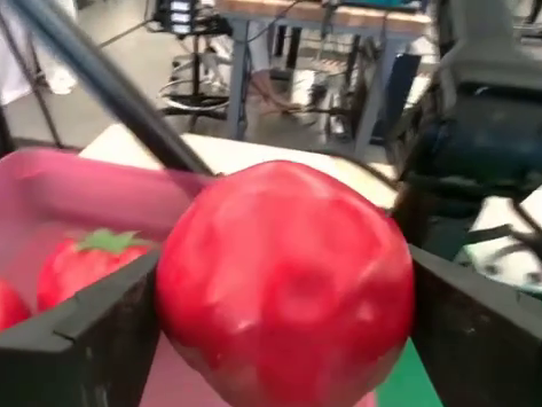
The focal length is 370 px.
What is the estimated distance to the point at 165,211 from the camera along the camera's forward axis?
0.280 metres

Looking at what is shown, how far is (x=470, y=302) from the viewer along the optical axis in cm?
7.7

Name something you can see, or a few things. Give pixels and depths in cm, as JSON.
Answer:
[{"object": "red basket", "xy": [10, 193], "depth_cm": 25.7}, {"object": "red strawberry", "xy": [284, 286], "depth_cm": 7.3}]

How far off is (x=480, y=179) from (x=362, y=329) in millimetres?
194

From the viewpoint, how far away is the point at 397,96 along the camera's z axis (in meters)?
1.879

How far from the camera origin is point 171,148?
0.862ft

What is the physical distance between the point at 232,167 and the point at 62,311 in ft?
1.107

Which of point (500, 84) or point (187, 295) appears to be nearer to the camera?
point (187, 295)

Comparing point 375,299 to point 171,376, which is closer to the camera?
point 375,299

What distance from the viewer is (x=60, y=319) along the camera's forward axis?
0.204ft

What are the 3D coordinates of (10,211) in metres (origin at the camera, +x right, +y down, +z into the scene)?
(-0.193, 0.006, 0.260)

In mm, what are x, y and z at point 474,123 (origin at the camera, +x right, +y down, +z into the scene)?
(112, -44, 216)

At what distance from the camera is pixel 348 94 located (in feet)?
7.094

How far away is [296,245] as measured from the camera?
0.077m

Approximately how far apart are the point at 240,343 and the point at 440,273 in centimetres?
4.8

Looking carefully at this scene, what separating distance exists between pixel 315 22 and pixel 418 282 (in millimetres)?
1460

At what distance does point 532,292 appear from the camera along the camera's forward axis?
28.2 centimetres

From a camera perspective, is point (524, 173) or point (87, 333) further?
point (524, 173)
